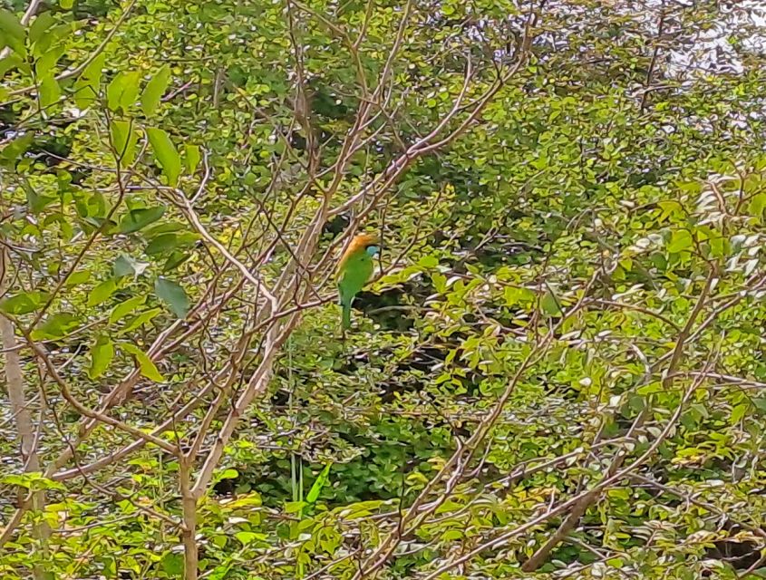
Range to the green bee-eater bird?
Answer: 2.41 m
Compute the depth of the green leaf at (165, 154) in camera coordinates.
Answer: 1.87 m
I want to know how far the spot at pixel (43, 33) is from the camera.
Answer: 1.83 m
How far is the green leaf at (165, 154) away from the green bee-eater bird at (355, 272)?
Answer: 0.61 m
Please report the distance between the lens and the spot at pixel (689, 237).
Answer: 2.35 m
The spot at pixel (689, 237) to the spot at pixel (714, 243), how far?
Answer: 0.04 m
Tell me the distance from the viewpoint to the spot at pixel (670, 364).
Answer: 2.54 m
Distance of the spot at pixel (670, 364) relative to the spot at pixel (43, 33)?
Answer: 1.26 m
